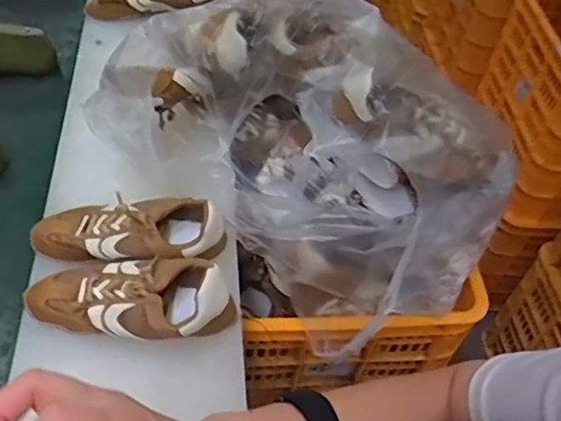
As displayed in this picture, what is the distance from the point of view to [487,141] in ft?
2.647

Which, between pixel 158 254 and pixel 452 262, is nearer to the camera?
pixel 158 254

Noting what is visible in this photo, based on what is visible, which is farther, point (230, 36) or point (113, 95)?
point (230, 36)

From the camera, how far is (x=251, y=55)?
0.750 metres

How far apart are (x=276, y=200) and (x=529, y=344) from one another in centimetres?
98.4

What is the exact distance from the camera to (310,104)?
76.5 cm

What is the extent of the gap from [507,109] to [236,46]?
0.889m

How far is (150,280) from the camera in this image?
627 millimetres

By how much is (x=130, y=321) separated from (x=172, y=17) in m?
0.370

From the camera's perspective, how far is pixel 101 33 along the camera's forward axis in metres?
1.007

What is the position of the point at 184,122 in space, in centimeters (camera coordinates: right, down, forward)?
(-14.1, -12.9, 85.6)

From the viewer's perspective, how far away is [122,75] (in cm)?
68.1

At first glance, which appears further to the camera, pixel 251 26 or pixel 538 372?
pixel 251 26

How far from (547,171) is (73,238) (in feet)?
3.365

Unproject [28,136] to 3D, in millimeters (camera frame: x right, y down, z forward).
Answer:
(-371, -109, 847)

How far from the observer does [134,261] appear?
64.8 cm

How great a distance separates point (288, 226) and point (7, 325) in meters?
0.354

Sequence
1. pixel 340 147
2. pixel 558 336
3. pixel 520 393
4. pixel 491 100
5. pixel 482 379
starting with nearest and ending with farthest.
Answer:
1. pixel 520 393
2. pixel 482 379
3. pixel 340 147
4. pixel 558 336
5. pixel 491 100

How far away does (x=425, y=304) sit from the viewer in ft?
2.410

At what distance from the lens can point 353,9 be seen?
2.637ft

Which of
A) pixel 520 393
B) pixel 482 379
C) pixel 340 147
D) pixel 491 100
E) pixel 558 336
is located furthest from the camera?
pixel 491 100

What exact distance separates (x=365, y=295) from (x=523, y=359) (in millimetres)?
507

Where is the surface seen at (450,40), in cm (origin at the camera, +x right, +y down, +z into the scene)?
(55.5, -55.7, 194.5)
